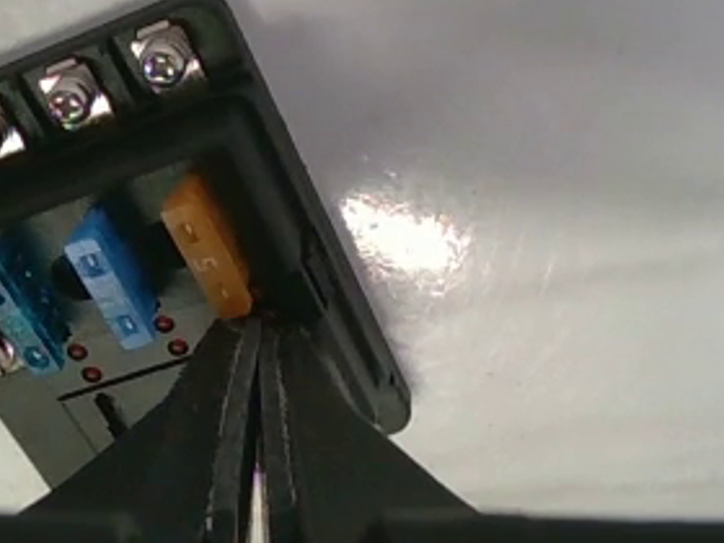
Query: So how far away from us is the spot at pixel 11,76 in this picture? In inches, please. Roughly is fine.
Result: From the lens, the spot at pixel 11,76 is about 6 in away.
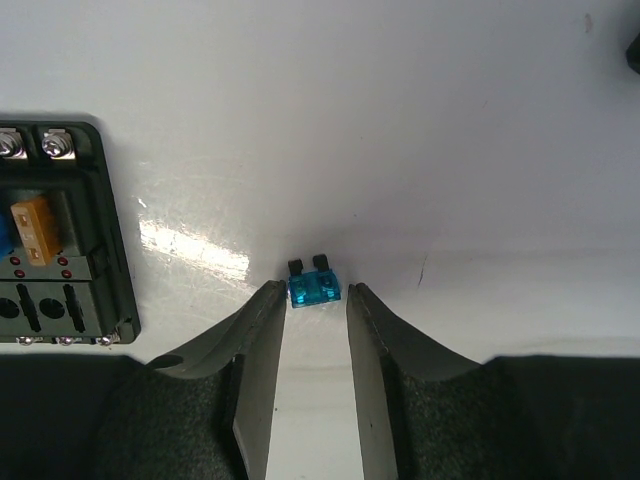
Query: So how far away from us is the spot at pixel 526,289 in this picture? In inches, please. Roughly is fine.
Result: From the lens, the spot at pixel 526,289 is about 6 in away.
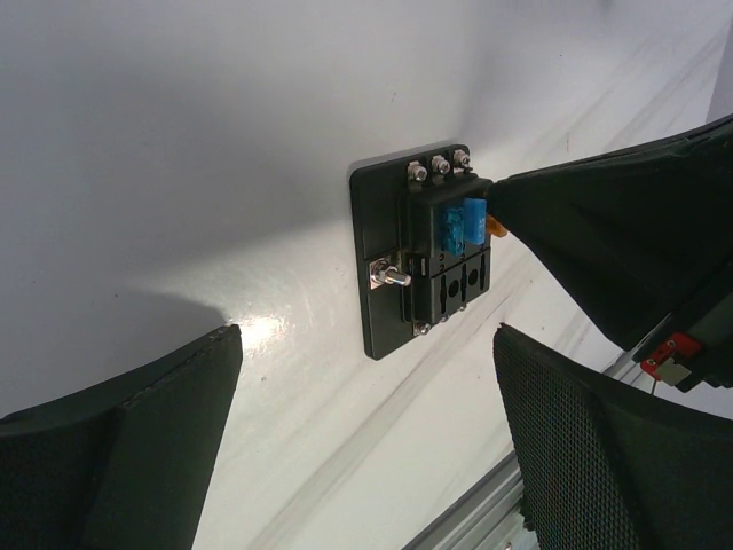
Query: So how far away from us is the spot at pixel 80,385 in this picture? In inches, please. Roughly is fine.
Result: From the lens, the spot at pixel 80,385 is about 5 in away.
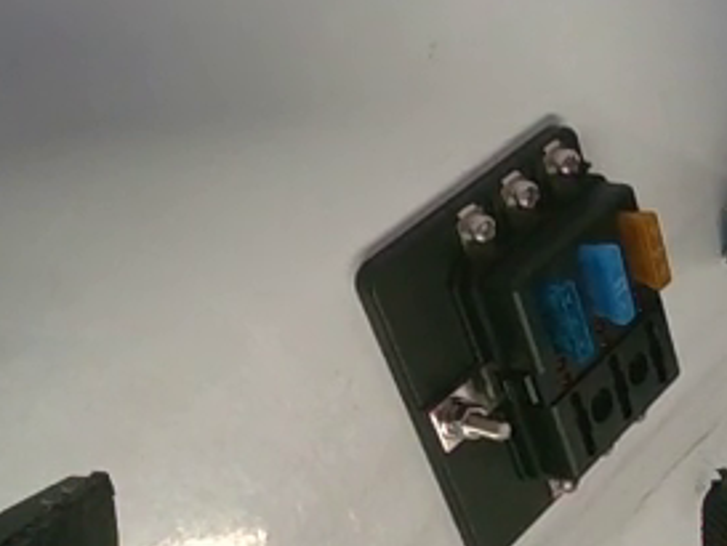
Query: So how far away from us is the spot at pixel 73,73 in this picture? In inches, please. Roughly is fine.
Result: From the lens, the spot at pixel 73,73 is about 7 in away.
